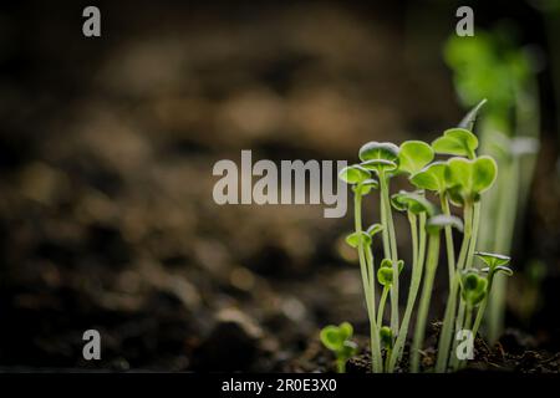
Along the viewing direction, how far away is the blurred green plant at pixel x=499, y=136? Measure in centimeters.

Roughly 22.5 centimeters

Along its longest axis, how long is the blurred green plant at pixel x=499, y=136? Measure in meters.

Roughly 0.085 meters

